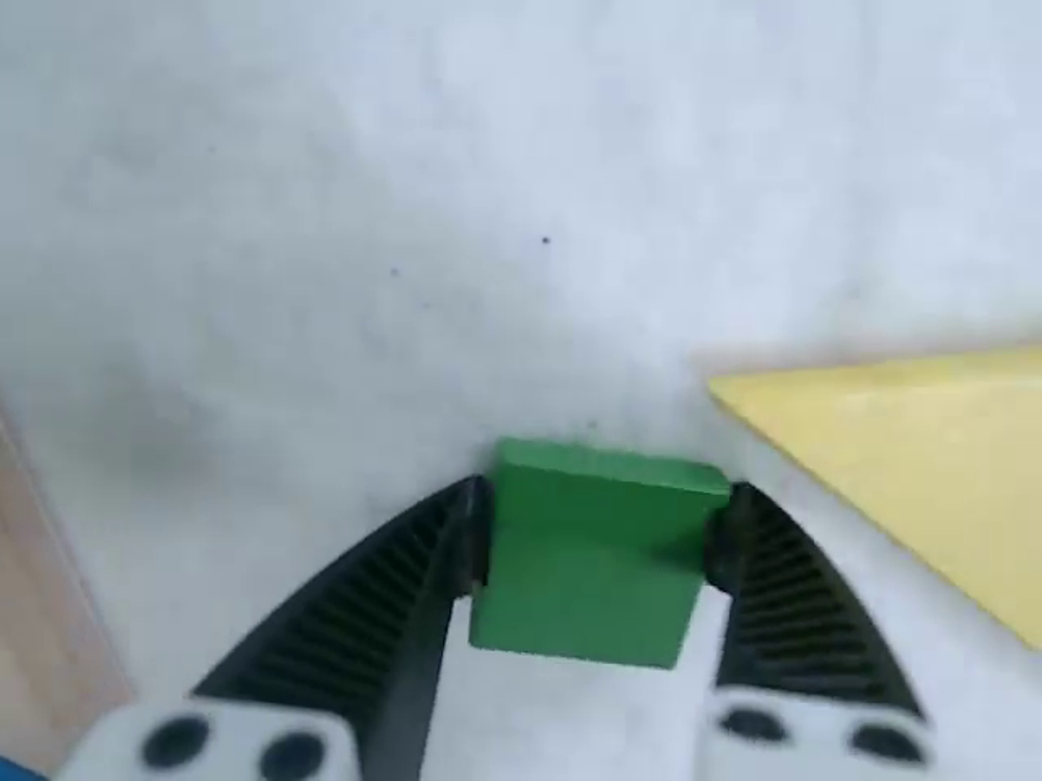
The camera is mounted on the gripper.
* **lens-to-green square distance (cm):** 11.4
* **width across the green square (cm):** 3.3
